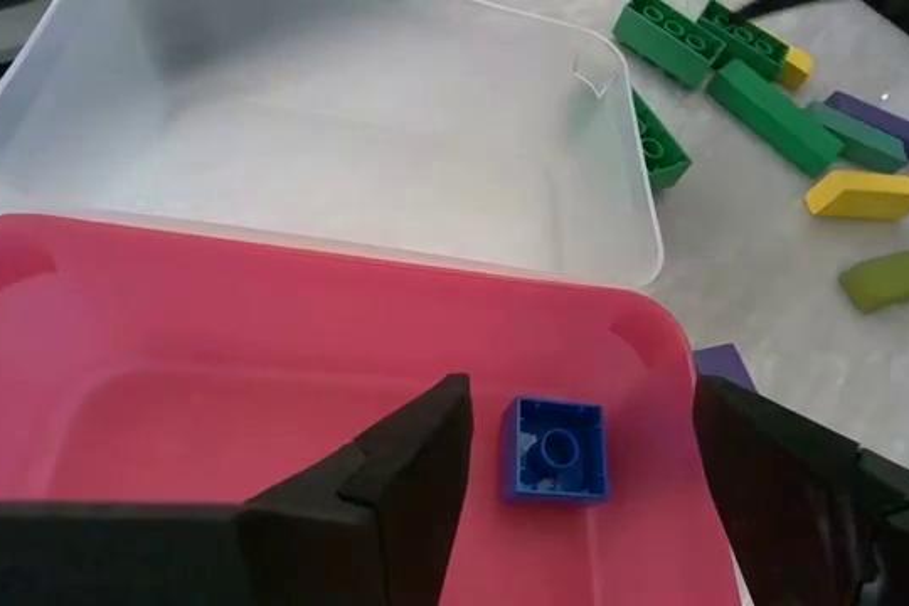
Q1. Does hugging the left side of the frame give more or less clearance from the green block seen at (758, 103) than hugging the right side?
A1. More.

Q2. If x increases rightward in the image, is the image x of the green block seen at (758, 103) minus the image x of the small blue block seen at (552, 430) negative or positive?
A2. Positive.

Q3. Gust hitting the pink tray seen at (189, 359) on its centre-facing side: would it move right or left in the photo?
A3. Left.

Q4. If the small blue block seen at (552, 430) were picked up and set down right beside the green block seen at (758, 103), would it have moved mostly away from the camera or toward the camera?
A4. Away from the camera.

Q5. If depth keying removed only the more distant of the small blue block seen at (552, 430) and the green block seen at (758, 103), would the green block seen at (758, 103) stay in the picture?
A5. No.

